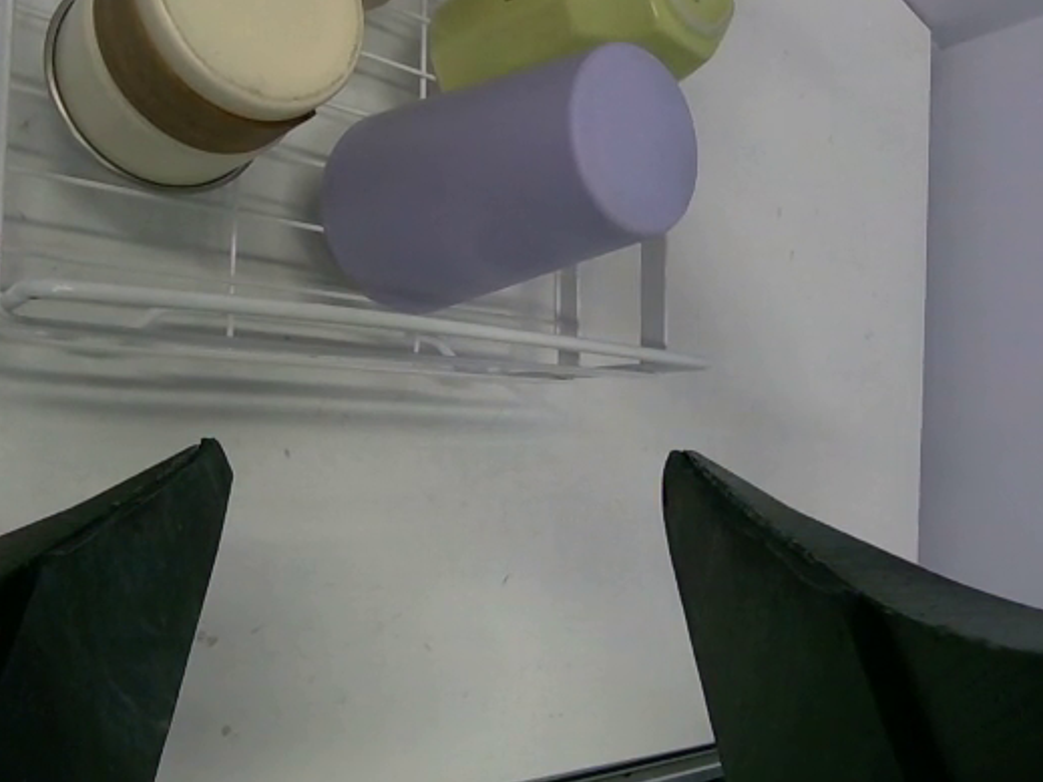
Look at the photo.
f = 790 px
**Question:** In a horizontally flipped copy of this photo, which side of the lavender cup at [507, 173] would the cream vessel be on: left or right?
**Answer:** right

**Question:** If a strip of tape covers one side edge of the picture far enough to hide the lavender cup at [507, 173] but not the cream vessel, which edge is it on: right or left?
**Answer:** right

